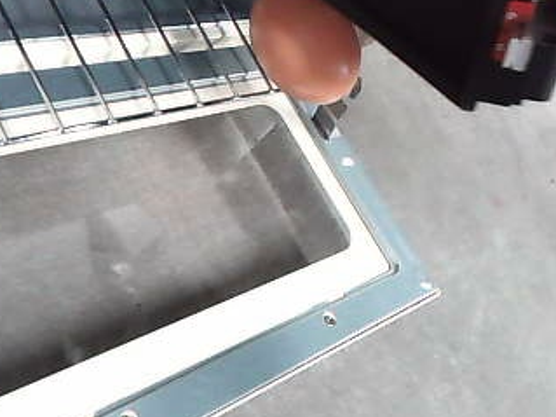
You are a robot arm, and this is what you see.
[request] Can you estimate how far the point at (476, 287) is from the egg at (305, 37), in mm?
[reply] 262 mm.
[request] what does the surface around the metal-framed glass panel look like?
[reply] It's a plain, smooth grey surface.
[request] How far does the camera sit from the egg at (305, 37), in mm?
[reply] 326 mm.
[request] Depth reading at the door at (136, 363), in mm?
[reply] 295 mm.
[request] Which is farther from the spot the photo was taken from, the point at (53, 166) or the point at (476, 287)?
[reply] The point at (476, 287).
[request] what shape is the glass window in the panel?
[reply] It looks like a rectangle with rounded corners, partly cut off by the frame.
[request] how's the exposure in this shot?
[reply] bright, a bit washed out
